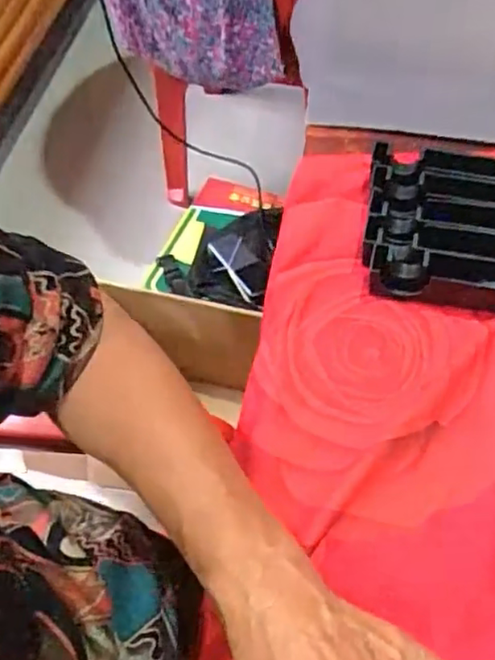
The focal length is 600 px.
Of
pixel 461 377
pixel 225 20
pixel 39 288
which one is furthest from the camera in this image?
pixel 225 20

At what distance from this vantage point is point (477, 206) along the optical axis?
418 millimetres

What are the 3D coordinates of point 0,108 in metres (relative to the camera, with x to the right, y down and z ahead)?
(-0.623, -0.563, 1.752)

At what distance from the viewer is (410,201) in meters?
0.431

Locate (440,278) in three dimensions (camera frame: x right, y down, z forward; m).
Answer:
(0.135, -0.035, 0.404)

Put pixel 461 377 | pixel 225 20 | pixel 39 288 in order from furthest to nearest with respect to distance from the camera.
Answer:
pixel 225 20
pixel 461 377
pixel 39 288

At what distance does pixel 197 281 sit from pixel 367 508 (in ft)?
2.314

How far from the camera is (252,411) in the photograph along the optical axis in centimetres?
38.7

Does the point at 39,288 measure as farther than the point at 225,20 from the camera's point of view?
No

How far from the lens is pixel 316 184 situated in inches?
19.08

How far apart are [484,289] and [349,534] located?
192mm

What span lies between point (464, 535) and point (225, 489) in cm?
13.9

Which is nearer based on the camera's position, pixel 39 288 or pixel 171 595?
pixel 39 288

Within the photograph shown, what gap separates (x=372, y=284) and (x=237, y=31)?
2.062 feet

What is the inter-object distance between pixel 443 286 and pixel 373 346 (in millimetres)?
66

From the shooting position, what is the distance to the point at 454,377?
368mm

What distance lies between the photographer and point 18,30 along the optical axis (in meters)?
1.653

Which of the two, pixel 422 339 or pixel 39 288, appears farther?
pixel 422 339

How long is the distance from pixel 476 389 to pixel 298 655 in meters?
0.198

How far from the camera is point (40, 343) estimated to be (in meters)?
0.313

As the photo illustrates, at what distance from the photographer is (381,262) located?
16.21 inches

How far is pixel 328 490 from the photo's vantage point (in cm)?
34.2

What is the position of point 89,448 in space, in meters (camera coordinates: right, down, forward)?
(-0.084, 0.068, 0.342)
